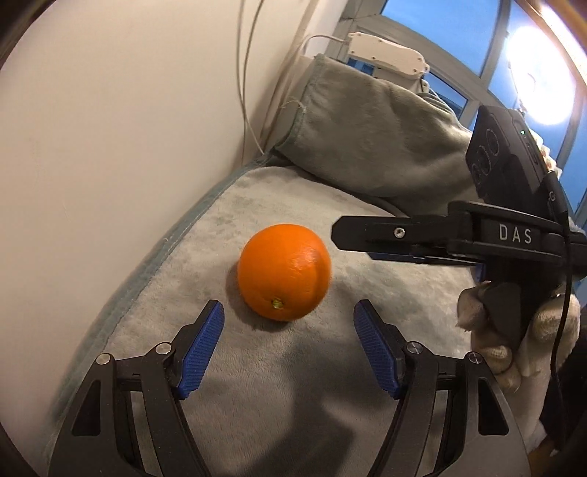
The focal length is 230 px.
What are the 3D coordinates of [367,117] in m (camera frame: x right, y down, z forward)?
(0.116, -0.186, 0.282)

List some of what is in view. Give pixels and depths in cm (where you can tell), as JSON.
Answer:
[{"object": "cushion", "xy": [366, 135], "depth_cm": 29.5}, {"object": "window", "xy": [477, 43]}, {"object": "orange", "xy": [284, 272], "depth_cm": 12.5}]

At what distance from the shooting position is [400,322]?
0.19 metres

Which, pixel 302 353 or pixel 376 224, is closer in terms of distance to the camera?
pixel 376 224

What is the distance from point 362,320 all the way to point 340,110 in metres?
0.29

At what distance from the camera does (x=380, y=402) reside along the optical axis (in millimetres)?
121

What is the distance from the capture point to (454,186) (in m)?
0.30

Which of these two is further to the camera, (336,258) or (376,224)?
(336,258)

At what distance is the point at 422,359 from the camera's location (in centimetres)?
6.3

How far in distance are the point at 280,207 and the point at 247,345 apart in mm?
165

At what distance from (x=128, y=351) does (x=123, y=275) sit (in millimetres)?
62

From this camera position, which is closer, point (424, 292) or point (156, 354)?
point (156, 354)

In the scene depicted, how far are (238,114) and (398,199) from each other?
0.29 metres

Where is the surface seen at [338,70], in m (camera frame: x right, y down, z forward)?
(0.073, -0.252, 0.252)

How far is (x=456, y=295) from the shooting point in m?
0.25

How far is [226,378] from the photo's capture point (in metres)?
0.11

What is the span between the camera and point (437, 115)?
0.784ft

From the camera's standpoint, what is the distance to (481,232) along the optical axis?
0.07 meters
